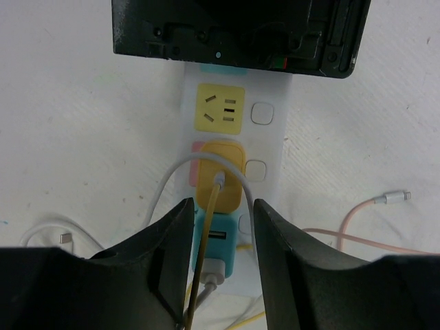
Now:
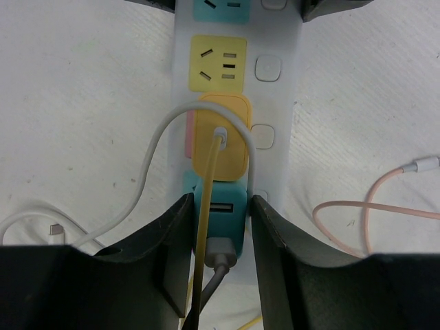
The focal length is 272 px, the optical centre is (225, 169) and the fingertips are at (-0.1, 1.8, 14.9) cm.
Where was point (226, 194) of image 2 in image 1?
[222, 224]
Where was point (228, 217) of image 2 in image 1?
[221, 242]
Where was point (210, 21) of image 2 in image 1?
[214, 72]
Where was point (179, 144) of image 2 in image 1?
[185, 173]
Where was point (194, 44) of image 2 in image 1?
[200, 90]
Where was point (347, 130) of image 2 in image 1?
[329, 164]
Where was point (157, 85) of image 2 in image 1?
[168, 117]
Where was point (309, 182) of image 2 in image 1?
[295, 207]
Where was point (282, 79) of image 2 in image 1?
[273, 123]
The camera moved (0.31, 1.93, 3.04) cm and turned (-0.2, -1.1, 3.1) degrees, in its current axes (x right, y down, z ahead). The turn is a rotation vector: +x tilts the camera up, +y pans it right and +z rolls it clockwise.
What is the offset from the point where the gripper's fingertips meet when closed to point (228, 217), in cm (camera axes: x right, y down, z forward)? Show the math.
Match in image 1: (221, 242)
Lens distortion: small
With the camera's turn undone = (221, 242) rotated by (0.2, 1.1, -3.1) degrees = (230, 241)
Shift in y = 241 − 217 = 24 px
Pixels from centre = 241 − 169 = 72 px
Depth = (focal length × move down − pixels from centre × move ahead) ÷ shift = (272 × 1.93 − 72 × 3.04) ÷ 24 = (524.96 − 218.88) ÷ 24 = 306.08 ÷ 24 = 12.8 cm
Right of the camera = (x − centre x) × depth ÷ focal length = (228 − 225) × 12.8 ÷ 272 = 0.1 cm
Down from the camera = (y − centre y) × depth ÷ focal length = (217 − 169) × 12.8 ÷ 272 = 2.3 cm
Offset = (right, down, depth) − fingertips = (0.1, 2.3, 12.8) − (-0.1, 1.8, 14.9) = (0.2, 0.5, -2.1) cm
If I closed now, would that point be between the fingertips? maybe
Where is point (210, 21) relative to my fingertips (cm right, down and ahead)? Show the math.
Match in image 1: (214, 72)
Lens distortion: small
With the camera's turn undone = (214, 72) rotated by (0.2, 1.1, -3.1) degrees = (214, 72)
Shift in y = 72 − 21 = 51 px
Pixels from centre = 72 − 169 = -97 px
Depth = (focal length × move down − pixels from centre × move ahead) ÷ shift = (272 × 1.93 − (-97) × 3.04) ÷ 51 = (524.96 − (-294.88)) ÷ 51 = 819.84 ÷ 51 = 16.1 cm
Right of the camera = (x − centre x) × depth ÷ focal length = (210 − 225) × 16.1 ÷ 272 = -0.9 cm
Down from the camera = (y − centre y) × depth ÷ focal length = (21 − 169) × 16.1 ÷ 272 = -8.8 cm
Offset = (right, down, depth) − fingertips = (-0.9, -8.8, 16.1) − (-0.1, 1.8, 14.9) = (-0.8, -10.6, 1.2) cm
If I closed now, would that point be between the fingertips? no
